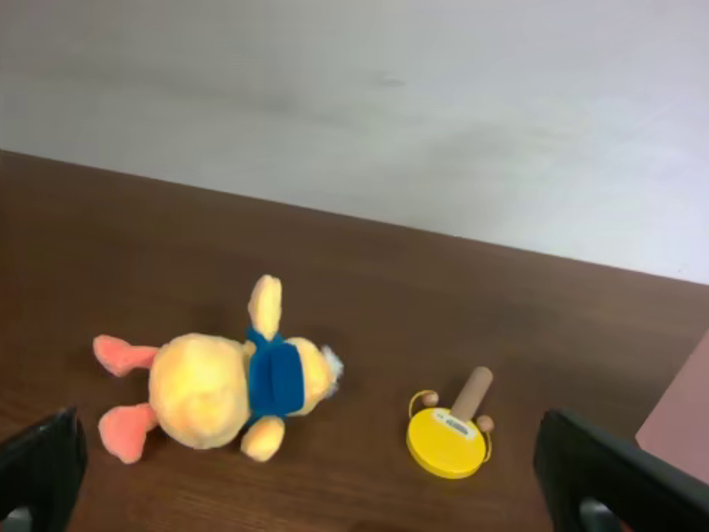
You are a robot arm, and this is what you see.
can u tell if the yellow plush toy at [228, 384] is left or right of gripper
left
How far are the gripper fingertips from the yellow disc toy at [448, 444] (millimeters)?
approximately 246 millimeters
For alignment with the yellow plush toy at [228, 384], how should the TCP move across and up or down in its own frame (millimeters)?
48 millimeters left; 107 millimeters down
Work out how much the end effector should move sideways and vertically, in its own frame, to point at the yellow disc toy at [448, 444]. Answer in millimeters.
88 millimeters right; 167 millimeters down
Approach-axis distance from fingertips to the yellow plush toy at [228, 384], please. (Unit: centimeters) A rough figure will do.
approximately 14 centimeters
